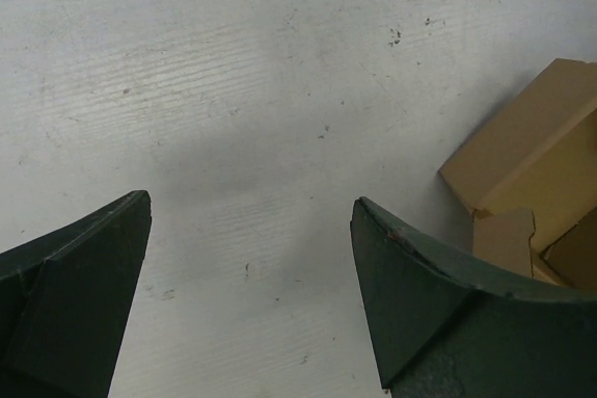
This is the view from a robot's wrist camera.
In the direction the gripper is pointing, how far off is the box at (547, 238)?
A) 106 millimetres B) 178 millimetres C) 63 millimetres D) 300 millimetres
C) 63 millimetres
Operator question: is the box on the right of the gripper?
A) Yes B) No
A) Yes
